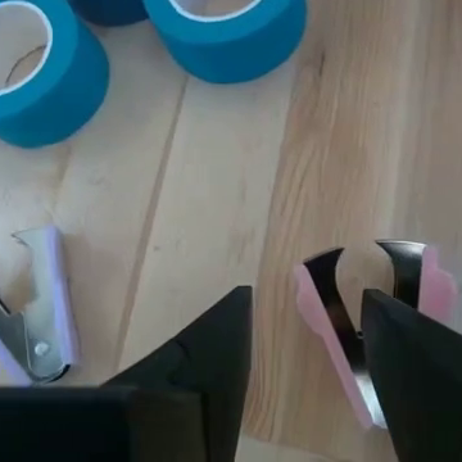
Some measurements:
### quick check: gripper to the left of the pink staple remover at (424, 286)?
yes

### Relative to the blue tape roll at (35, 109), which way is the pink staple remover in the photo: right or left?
right

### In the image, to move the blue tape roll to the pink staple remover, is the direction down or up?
down

